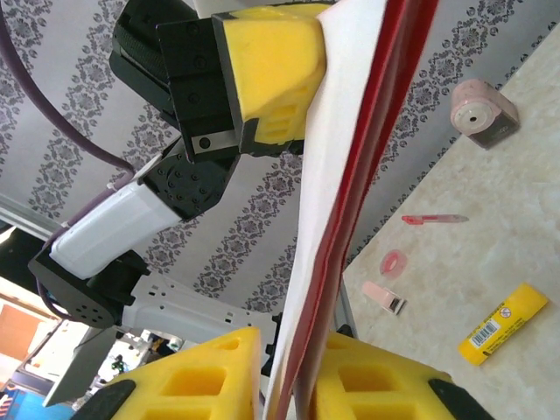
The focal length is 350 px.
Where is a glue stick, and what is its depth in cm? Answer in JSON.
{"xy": [526, 301], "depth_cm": 32.2}
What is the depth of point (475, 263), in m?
0.425
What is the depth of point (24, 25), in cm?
59.7
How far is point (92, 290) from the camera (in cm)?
40.3
